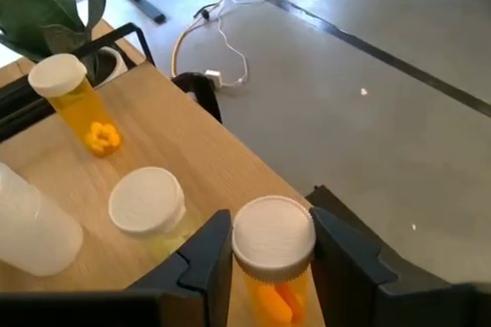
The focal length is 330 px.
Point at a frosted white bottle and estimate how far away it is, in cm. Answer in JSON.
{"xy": [0, 222], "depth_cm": 12.9}
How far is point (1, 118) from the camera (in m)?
0.454
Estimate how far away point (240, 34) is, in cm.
201.7
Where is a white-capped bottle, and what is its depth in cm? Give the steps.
Position in the image: (146, 203)
Edges: (128, 235), (178, 185)
Size in pixels = √((178 − 128)² + (235 − 185)²) = 71 px
Physical size ≈ 2.4 cm
Depth = focal length × physical size ÷ size in pixels = 330 × 2.4 ÷ 71 = 11.2 cm
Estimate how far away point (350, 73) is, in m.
1.704
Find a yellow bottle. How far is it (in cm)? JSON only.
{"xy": [78, 100], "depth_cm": 17.6}
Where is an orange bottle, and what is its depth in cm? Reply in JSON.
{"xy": [272, 267], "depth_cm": 8.6}
